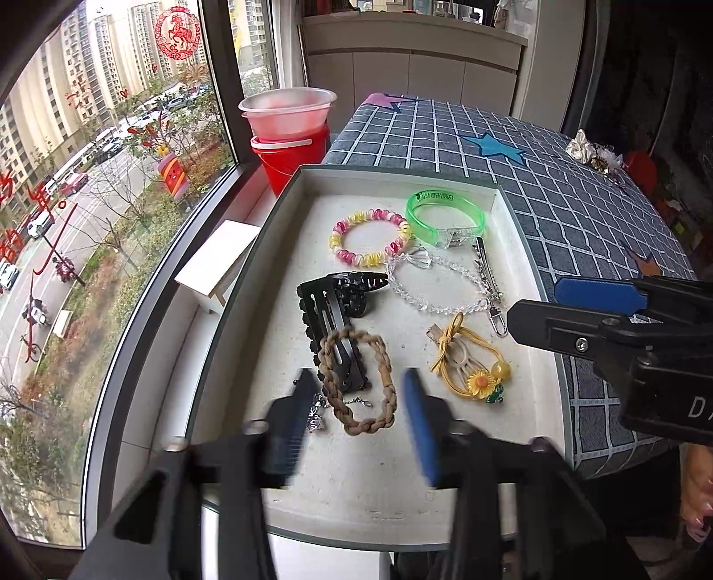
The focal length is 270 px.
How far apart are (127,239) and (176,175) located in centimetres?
29.5

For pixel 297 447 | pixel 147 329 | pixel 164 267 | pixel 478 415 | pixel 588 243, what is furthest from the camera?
pixel 164 267

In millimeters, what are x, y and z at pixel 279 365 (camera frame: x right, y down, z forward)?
(-52, 38, 168)

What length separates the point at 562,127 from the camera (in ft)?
3.061

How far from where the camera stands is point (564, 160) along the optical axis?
377 millimetres

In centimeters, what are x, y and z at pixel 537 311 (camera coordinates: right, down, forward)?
(6.9, 0.3, 9.1)

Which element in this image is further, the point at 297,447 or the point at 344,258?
the point at 344,258

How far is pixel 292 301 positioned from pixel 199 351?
0.747 metres

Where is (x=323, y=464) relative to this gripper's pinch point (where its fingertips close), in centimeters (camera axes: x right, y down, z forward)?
(-2.0, 5.4, 0.3)

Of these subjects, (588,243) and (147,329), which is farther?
(147,329)

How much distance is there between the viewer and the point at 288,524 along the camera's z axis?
113 mm

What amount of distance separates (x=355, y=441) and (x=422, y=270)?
0.433ft

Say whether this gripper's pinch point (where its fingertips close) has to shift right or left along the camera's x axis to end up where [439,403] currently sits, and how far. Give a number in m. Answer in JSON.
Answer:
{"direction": "right", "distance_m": 0.028}

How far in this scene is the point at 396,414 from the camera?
149mm

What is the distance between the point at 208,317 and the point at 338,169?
782 millimetres

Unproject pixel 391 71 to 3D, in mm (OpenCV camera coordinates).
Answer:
(158, -1184, 1018)

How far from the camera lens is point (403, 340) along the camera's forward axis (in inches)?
6.88

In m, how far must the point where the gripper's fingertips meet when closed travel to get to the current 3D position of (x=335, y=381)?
0.014

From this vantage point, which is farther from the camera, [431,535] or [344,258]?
[344,258]

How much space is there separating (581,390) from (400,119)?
0.496m

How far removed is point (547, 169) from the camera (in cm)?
33.7

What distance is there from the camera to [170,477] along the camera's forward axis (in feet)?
0.164

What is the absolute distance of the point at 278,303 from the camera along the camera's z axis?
0.637 ft

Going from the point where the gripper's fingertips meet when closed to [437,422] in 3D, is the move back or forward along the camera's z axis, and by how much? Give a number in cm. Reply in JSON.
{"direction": "back", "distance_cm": 5.1}

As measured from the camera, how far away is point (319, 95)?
3.007 ft

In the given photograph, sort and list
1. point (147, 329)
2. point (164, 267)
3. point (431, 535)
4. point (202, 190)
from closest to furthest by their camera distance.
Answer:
point (431, 535) < point (147, 329) < point (164, 267) < point (202, 190)

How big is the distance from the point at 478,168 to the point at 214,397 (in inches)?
15.15
